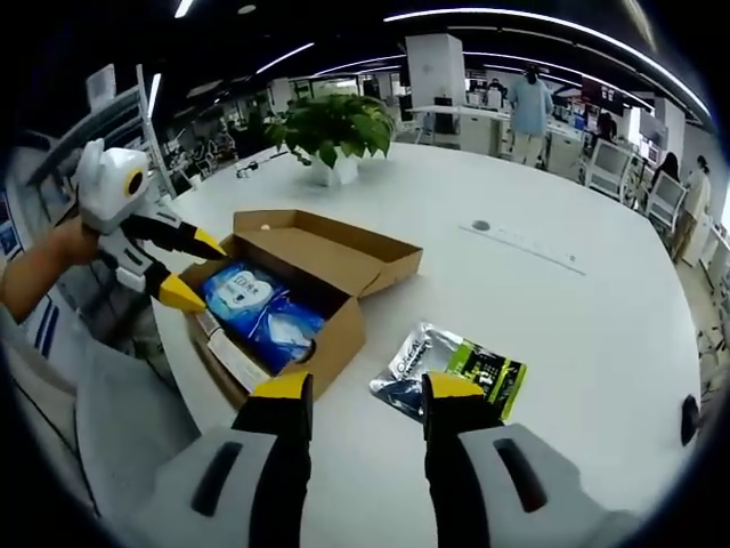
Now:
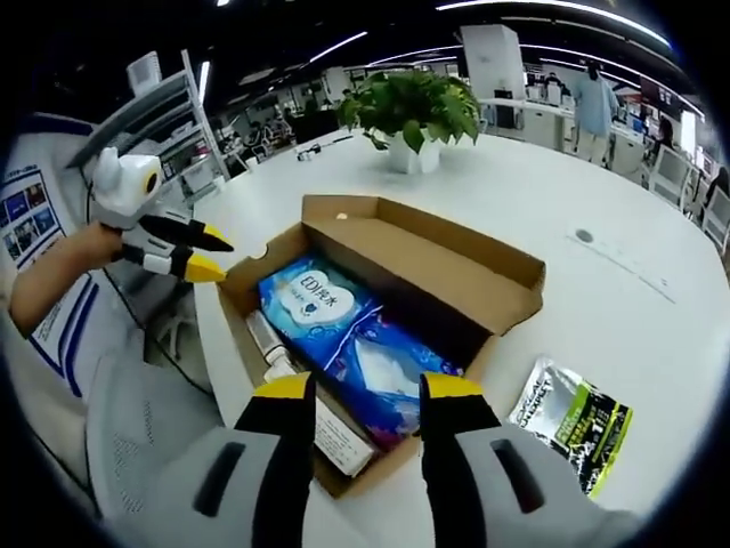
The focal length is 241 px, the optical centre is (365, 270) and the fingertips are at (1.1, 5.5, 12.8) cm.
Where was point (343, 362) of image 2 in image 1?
[260, 329]
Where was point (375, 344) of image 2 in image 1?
[282, 315]
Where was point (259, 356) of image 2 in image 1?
[205, 338]
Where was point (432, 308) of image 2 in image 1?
[318, 286]
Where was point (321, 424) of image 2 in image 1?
[243, 368]
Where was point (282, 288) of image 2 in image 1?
[220, 286]
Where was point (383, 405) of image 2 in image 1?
[283, 353]
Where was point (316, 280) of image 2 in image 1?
[245, 278]
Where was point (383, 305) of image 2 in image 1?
[289, 289]
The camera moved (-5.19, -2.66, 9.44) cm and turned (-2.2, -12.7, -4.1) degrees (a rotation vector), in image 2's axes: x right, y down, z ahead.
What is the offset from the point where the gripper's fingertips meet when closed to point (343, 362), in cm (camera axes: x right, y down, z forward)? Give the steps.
Match in image 1: (260, 329)
Lens distortion: small
With the camera's turn undone = (260, 329) rotated by (2.2, 12.7, 4.1) degrees = (316, 310)
Parallax in y = 310 - 362 = -52 px
Pixels from centre = 310 - 270 = 40 px
Depth = (focal length * move down - pixels from centre * move ahead) / parallax = (241 * (-2.66) - 40 * 9.44) / (-52) = (-641.06 - 377.6) / (-52) = -1018.66 / (-52) = 19.6 cm
Right of the camera ~ -1.9 cm
Down from the camera ~ 7.9 cm
From the fingertips = (right, down, depth) - fingertips = (-1.9, 7.9, 19.6) - (1.1, 5.5, 12.8) = (-3.0, 2.4, 6.8) cm
If I closed now, would that point be between the fingertips? no
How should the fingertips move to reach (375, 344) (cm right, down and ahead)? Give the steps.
Match in image 1: (282, 315)
Lens distortion: small
With the camera's turn undone = (282, 315) rotated by (2.2, 12.7, 4.1) degrees = (336, 300)
Parallax in y = 300 - 344 = -44 px
Pixels from centre = 300 - 270 = 30 px
Depth = (focal length * move down - pixels from centre * move ahead) / parallax = (241 * (-2.66) - 30 * 9.44) / (-44) = (-641.06 - 283.2) / (-44) = -924.26 / (-44) = 21.0 cm
Right of the camera ~ 0.9 cm
Down from the camera ~ 6.7 cm
From the fingertips = (right, down, depth) - fingertips = (0.9, 6.7, 21.0) - (1.1, 5.5, 12.8) = (-0.2, 1.2, 8.2) cm
If I closed now, would that point be between the fingertips? no
